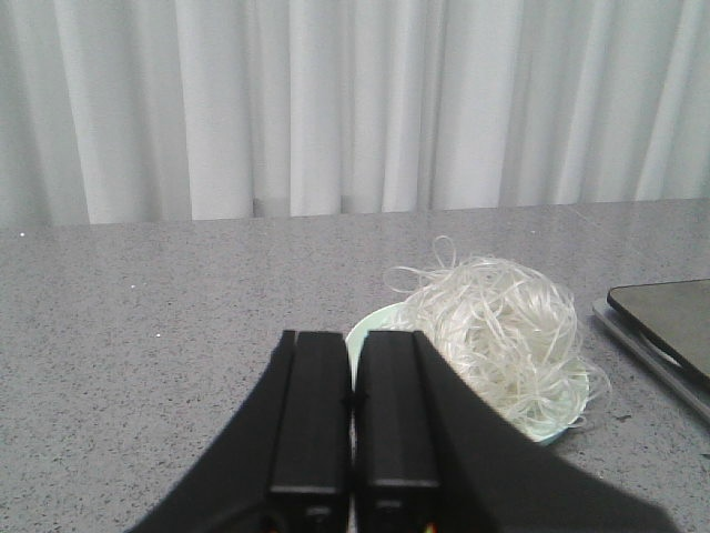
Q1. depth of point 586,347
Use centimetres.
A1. About 49.2 cm.

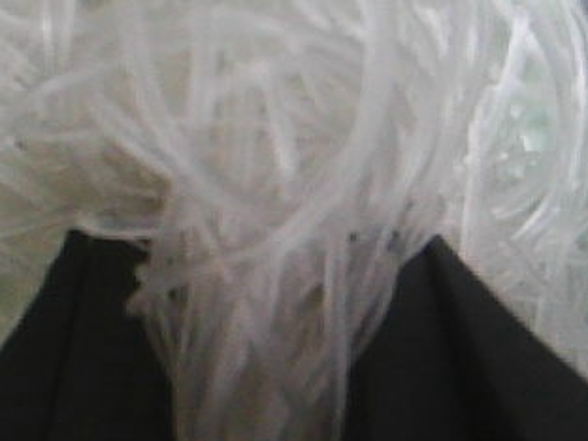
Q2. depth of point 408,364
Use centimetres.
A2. About 9.3 cm.

